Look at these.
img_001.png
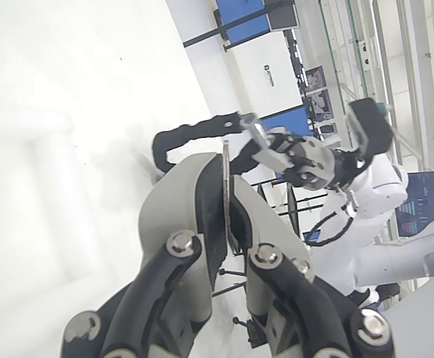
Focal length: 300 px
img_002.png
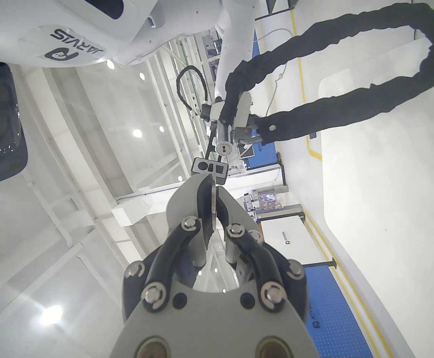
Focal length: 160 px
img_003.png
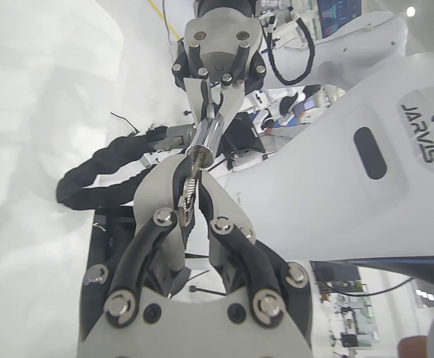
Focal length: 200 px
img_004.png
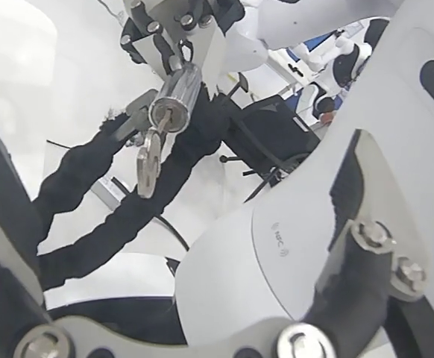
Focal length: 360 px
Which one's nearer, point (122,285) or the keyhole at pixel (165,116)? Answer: the keyhole at pixel (165,116)
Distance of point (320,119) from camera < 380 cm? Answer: yes
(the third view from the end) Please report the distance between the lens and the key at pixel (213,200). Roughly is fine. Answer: 12 cm
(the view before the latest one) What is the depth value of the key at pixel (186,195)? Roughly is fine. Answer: 11 cm
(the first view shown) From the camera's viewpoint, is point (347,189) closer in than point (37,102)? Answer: no
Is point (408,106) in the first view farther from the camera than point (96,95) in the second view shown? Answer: yes
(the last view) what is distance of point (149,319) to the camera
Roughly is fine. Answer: 102 cm
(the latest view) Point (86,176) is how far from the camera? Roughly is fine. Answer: 21 cm
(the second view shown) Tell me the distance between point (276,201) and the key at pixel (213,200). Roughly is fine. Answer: 506 cm
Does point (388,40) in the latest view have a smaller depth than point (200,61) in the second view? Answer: yes
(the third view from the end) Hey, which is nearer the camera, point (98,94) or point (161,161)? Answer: point (98,94)
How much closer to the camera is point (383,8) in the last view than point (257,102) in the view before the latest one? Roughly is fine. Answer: 262 cm
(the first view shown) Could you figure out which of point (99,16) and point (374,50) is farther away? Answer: point (374,50)
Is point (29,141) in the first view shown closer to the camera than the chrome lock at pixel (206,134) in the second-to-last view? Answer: no
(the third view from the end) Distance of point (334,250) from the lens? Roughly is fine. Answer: 239 cm
